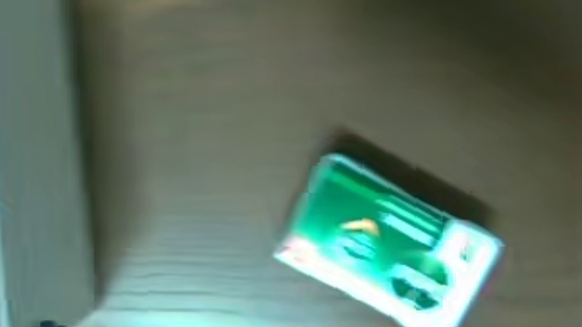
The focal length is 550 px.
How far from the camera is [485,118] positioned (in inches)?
10.92

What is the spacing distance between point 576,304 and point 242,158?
0.592 ft

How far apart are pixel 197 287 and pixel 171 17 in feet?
0.464

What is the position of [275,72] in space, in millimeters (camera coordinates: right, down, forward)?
(-8, -46, 280)

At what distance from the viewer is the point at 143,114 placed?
0.281 metres

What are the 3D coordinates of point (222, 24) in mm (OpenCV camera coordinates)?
(-36, -72, 280)

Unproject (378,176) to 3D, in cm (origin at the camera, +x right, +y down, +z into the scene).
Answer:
(4.1, 0.6, 26.1)

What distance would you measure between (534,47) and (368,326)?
16.1 cm

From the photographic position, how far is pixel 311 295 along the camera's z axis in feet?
0.917

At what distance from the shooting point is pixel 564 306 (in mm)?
277

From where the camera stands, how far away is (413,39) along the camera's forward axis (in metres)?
0.278

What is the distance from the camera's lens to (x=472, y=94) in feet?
0.910

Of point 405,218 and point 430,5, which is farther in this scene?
point 430,5

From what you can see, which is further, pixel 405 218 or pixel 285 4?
pixel 285 4

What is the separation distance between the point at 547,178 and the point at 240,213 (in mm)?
153

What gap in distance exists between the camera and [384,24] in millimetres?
278

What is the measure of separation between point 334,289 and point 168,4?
0.171 m

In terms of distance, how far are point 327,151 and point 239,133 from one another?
1.83 inches

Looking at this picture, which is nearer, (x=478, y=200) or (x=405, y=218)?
(x=405, y=218)

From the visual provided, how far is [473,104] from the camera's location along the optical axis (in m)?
0.277

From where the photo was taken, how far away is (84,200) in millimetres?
281
